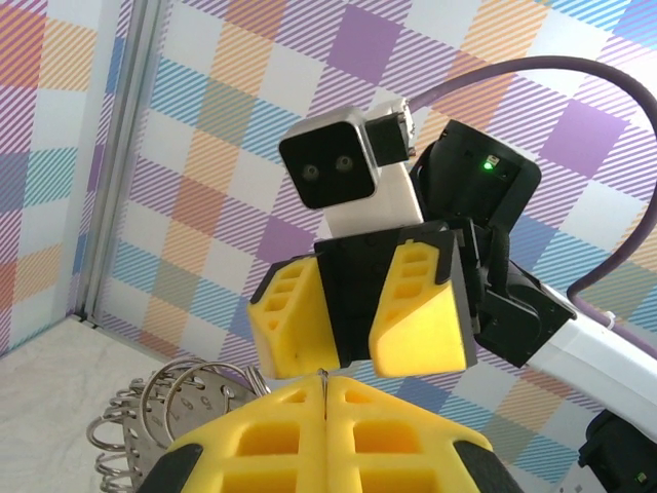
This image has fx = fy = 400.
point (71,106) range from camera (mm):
588
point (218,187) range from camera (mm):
718
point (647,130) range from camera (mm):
565
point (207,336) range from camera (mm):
821
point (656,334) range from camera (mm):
653
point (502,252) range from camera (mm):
269
